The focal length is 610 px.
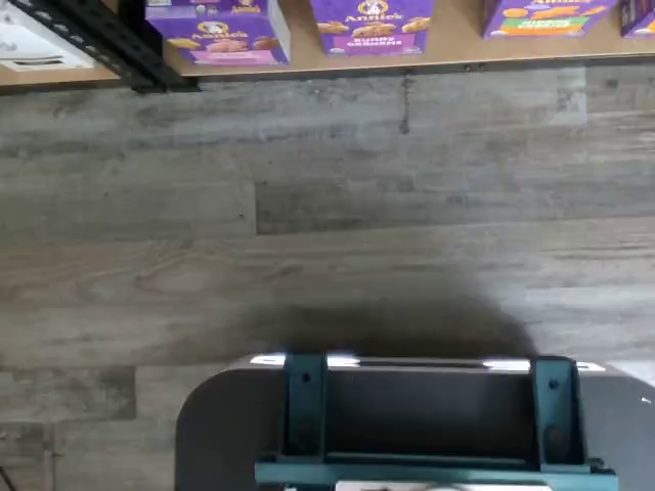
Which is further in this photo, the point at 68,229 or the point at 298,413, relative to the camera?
the point at 68,229

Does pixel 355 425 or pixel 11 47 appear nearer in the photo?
pixel 355 425

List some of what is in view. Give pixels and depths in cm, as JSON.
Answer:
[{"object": "tan bottom shelf", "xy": [451, 57], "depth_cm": 87.1}, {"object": "teal-bracketed mount", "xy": [305, 409], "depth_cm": 59.1}]

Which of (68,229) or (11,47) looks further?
(68,229)

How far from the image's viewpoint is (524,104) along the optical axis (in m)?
0.928

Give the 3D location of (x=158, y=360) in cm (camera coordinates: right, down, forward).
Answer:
(-27.9, 16.3, 97.0)

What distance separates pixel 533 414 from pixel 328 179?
491 mm

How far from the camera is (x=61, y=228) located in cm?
98.6

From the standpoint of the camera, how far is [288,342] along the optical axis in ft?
3.126

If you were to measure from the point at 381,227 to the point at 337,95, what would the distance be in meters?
0.215

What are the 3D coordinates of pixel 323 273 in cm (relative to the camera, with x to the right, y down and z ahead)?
(-1.9, 2.6, 94.9)

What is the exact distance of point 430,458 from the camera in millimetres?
558

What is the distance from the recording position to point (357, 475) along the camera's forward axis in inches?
21.53

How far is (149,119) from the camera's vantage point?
0.977 meters

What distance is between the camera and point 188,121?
3.186 feet

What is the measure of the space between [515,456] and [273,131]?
0.595 m

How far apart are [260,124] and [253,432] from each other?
1.683 feet

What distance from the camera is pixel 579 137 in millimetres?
921
